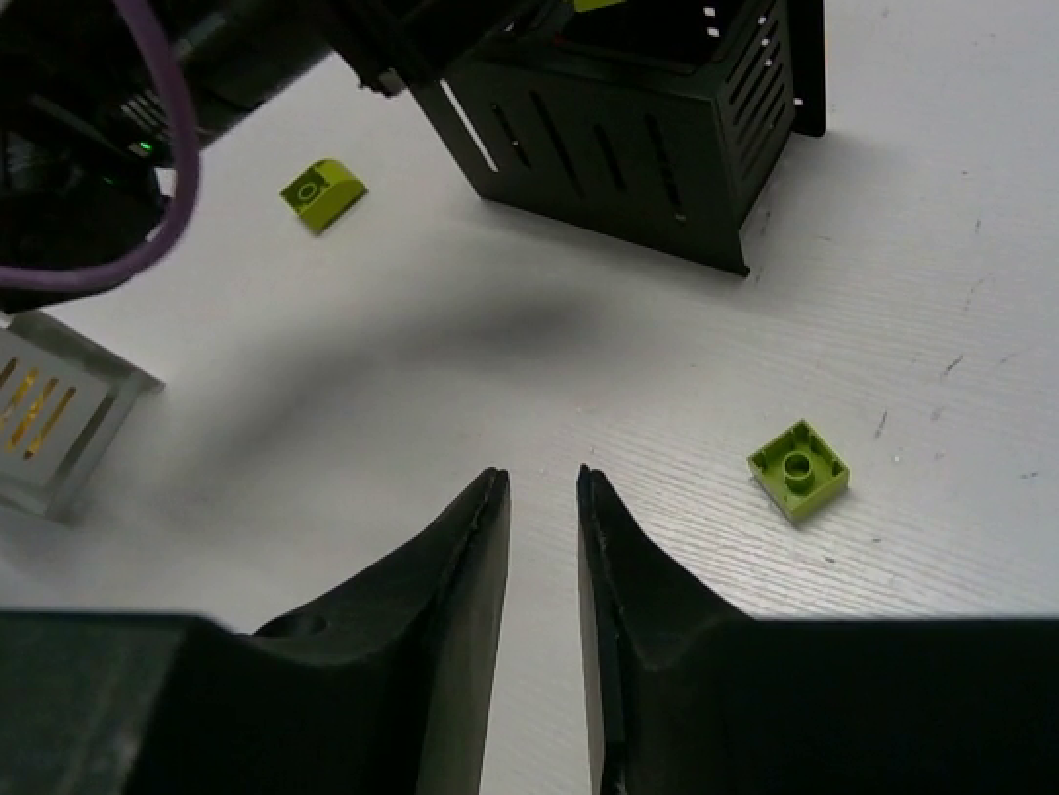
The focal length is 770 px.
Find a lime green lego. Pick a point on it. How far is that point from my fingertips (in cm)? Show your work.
Where the fingertips would meet: pixel (542, 487), depth ≈ 14.9 cm
Lime green lego: pixel (798, 469), depth ≈ 35.2 cm
Forward = object depth - fingertip depth = 35.2 - 14.9 = 20.3 cm
Right of the fingertips ≈ 10.9 cm
Down from the fingertips ≈ 1.5 cm
Total distance = √(forward² + right² + down²) = √(20.3² + 10.9² + 1.5²) = 23.1 cm
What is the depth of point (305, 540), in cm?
42.7
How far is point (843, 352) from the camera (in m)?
0.378
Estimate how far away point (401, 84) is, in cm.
28.5
